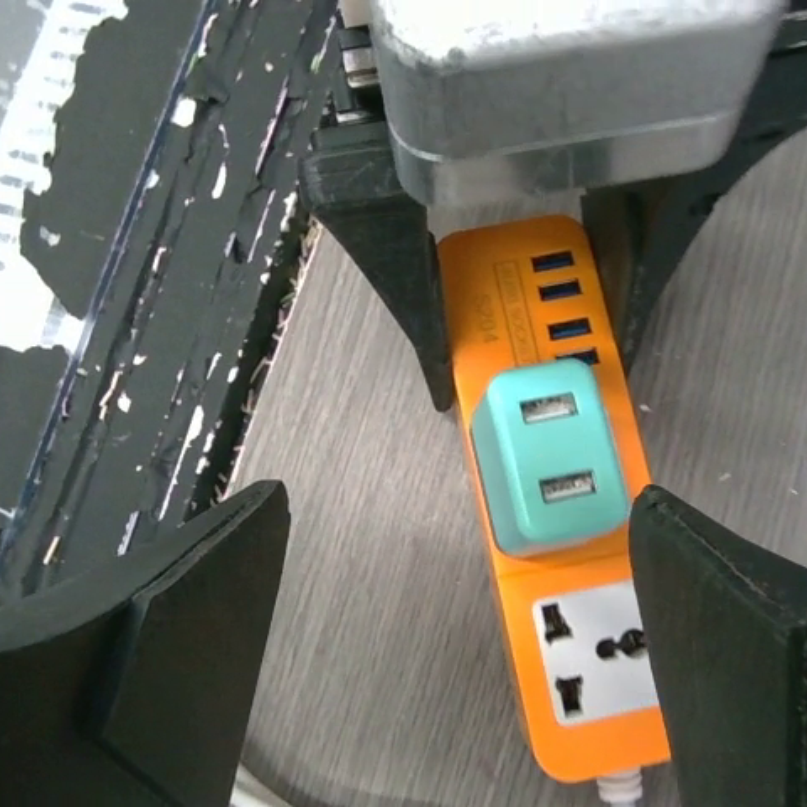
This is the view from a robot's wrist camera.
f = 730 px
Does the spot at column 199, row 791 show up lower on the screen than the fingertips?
yes
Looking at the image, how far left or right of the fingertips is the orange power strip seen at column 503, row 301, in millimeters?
right: 14 millimeters
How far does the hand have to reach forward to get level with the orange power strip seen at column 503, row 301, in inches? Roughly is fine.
roughly 3 inches
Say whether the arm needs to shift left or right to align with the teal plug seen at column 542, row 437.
right
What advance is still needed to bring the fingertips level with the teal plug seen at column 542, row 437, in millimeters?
roughly 18 millimeters
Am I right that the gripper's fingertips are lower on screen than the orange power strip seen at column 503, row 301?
yes
